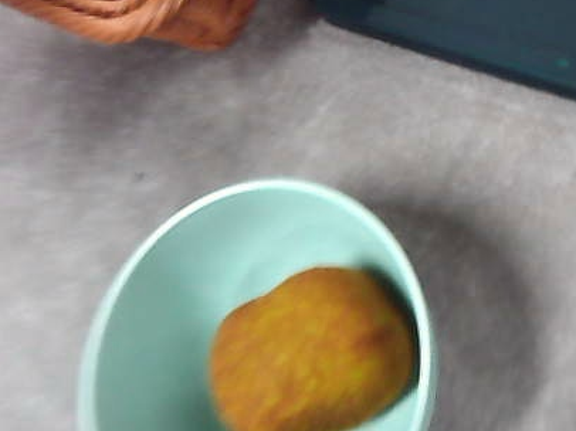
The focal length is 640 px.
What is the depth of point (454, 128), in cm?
24.8
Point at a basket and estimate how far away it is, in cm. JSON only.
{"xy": [196, 9], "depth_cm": 25.9}
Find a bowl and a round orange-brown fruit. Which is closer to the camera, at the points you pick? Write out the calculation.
Bowl: at (250, 236), depth ~ 22.6 cm
Round orange-brown fruit: at (315, 353), depth ~ 19.9 cm
Compare the depths: 19.9 < 22.6
Closer to the camera: round orange-brown fruit
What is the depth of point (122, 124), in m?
0.31
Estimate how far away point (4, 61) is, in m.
0.36
